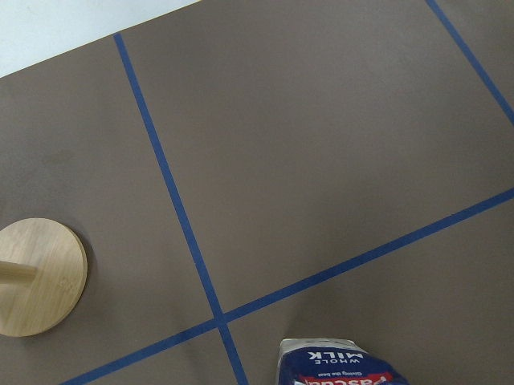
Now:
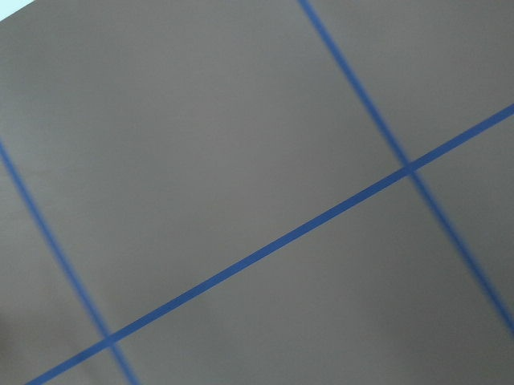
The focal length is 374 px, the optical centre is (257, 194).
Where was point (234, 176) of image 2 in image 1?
[340, 178]
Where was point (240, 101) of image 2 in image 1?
[352, 111]
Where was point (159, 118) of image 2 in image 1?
[272, 117]
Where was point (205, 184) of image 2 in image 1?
[310, 182]
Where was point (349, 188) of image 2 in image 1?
[459, 204]
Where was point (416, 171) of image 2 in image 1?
out of view
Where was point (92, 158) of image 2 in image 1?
[201, 146]
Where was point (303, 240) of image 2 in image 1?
[409, 250]
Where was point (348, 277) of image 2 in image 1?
[456, 296]
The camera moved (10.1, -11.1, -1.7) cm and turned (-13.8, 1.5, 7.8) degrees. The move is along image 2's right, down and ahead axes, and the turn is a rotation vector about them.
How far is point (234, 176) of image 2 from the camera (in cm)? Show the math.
Match in image 1: (340, 178)
Lens distortion: small
With the camera's turn undone = (340, 178) rotated by (13.8, -1.5, -7.8) degrees = (324, 74)
Shift in y = 74 - 176 = -102 px
Pixels from centre = 74 - 194 = -120 px
Depth = (focal length · move down - pixels from centre · move ahead) / shift = (374 · (-11.1) - (-120) · (-1.7)) / (-102) = (-4151.4 - 204) / (-102) = -4355.4 / (-102) = 42.7 cm
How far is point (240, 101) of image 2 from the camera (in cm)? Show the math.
Match in image 1: (352, 111)
Lens distortion: small
With the camera's turn undone = (352, 111) rotated by (13.8, -1.5, -7.8) degrees = (330, -3)
Shift in y = -3 - 101 = -104 px
Pixels from centre = -3 - 194 = -197 px
Depth = (focal length · move down - pixels from centre · move ahead) / shift = (374 · (-11.1) - (-197) · (-1.7)) / (-104) = (-4151.4 - 334.9) / (-104) = -4486.3 / (-104) = 43.1 cm
